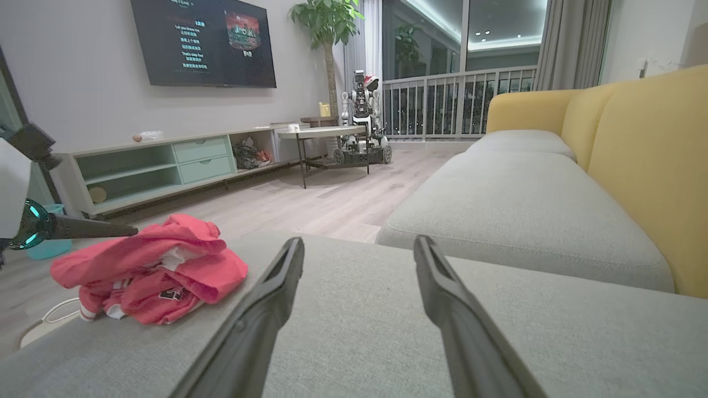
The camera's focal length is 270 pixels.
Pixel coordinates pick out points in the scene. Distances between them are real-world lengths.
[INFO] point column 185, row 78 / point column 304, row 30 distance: 1.78 m
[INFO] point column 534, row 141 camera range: 1.69 m
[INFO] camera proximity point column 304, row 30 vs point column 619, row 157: point column 619, row 157
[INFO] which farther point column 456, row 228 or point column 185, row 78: point column 185, row 78
